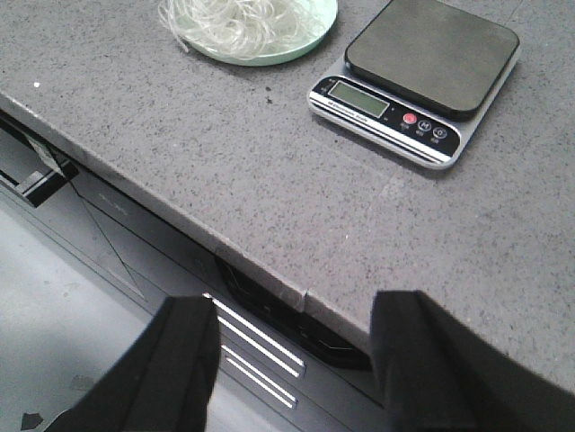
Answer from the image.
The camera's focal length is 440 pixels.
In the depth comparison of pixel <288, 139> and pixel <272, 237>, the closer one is pixel <272, 237>.
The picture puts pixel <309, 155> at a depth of 40.1 cm.
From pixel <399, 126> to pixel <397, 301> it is 30.8 cm.
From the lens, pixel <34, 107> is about 42.3 cm away.
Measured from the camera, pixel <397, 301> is 10.8 cm away.
